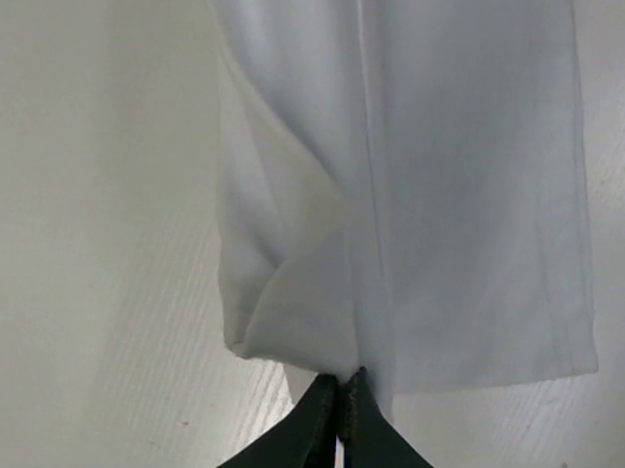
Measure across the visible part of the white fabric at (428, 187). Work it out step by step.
True size ≈ 19.0 cm
Endpoints: (219, 194), (583, 182)
Apparent size = √((583 − 219)² + (194 − 182)²) = 364 px
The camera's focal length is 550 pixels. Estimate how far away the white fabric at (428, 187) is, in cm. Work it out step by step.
Depth = focal length × true size ÷ apparent size = 550 × 19.0 ÷ 364 = 28.7 cm
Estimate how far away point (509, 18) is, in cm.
27.1
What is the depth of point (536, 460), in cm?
30.7
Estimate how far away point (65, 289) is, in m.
0.295
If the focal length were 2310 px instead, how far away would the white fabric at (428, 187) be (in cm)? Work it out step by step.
Depth = focal length × true size ÷ apparent size = 2310 × 19.0 ÷ 364 = 120.6 cm
